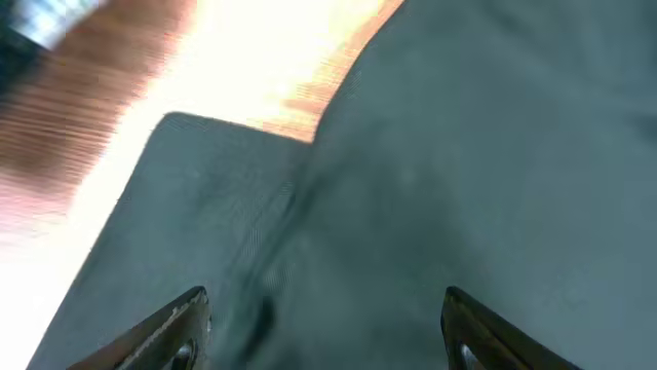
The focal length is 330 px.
The end effector reaches the dark fabric @ (462, 154) with its fingertips after moving 70 mm to the right, 11 mm up and 92 mm forward.
